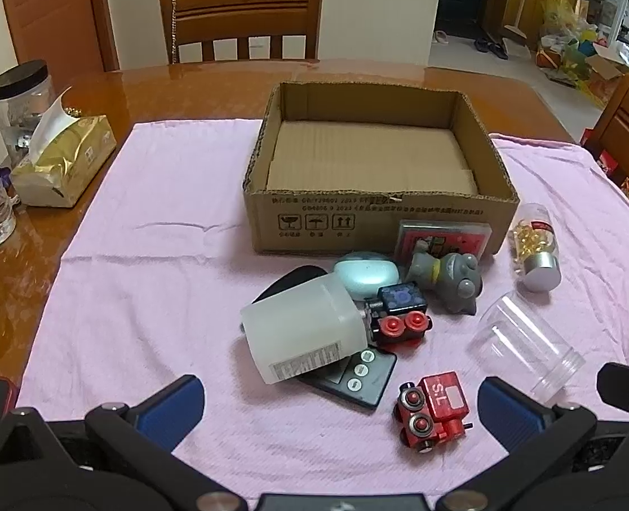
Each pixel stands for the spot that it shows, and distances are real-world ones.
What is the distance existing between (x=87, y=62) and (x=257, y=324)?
2.178m

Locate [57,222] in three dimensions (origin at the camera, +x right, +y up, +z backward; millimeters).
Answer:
(-313, 44, -442)

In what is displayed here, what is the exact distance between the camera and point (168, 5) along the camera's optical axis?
2.678 ft

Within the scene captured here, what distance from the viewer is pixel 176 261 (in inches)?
15.67

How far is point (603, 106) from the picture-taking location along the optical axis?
2490mm

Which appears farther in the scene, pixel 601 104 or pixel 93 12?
pixel 601 104

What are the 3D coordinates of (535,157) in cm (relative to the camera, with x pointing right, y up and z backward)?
(31.5, 14.6, -53.6)

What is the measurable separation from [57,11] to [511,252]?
2087mm

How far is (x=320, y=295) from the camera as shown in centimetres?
31.0

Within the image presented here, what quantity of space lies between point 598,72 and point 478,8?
1480 millimetres

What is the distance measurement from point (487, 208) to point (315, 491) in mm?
276

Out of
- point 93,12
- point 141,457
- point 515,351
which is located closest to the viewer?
point 141,457

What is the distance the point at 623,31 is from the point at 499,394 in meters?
4.717

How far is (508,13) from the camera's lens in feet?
9.952

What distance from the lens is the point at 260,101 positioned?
621 mm

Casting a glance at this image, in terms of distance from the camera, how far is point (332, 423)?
0.294 metres

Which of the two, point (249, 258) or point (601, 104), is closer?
point (249, 258)

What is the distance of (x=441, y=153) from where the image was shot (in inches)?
20.04

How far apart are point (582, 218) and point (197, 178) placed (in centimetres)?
47.7

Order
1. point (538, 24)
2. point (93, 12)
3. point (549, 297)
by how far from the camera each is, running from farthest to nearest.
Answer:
point (538, 24) > point (93, 12) > point (549, 297)

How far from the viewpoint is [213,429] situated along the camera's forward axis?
0.947 feet

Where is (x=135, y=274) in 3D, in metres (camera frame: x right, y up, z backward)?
(-0.176, -0.017, -0.386)

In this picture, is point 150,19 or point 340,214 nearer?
point 340,214
